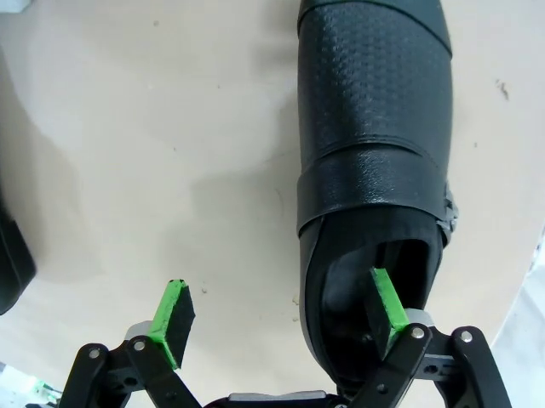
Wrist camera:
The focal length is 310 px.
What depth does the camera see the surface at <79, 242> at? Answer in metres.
0.242 metres

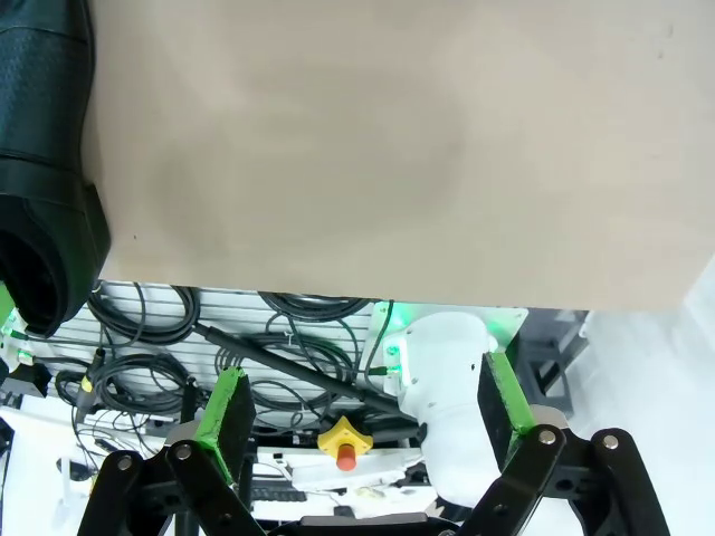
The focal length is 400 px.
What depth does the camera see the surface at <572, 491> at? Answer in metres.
0.086 metres

